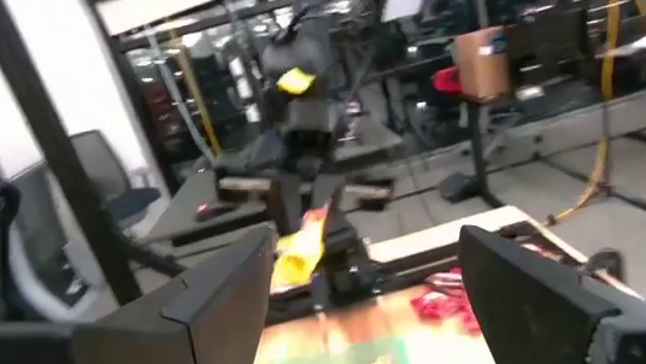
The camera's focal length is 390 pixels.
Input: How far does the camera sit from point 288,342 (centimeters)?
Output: 65.9 cm
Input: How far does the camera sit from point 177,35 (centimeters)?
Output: 340.8 cm
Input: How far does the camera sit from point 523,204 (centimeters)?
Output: 251.5 cm
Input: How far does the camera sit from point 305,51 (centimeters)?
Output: 40.4 cm
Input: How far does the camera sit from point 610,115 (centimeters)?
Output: 345.7 cm
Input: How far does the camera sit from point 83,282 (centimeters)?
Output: 177.7 cm
